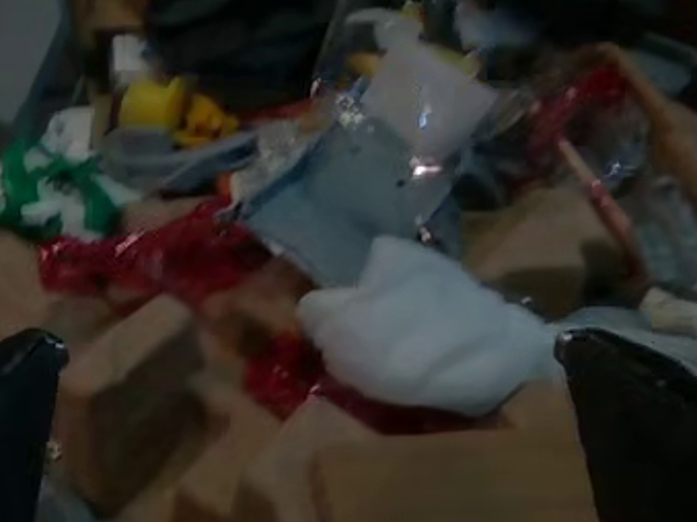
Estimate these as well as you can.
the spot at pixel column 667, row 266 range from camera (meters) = 0.284
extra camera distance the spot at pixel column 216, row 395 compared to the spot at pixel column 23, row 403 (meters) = 0.138
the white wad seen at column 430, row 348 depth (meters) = 0.219
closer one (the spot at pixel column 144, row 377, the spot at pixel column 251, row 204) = spot at pixel column 144, row 377
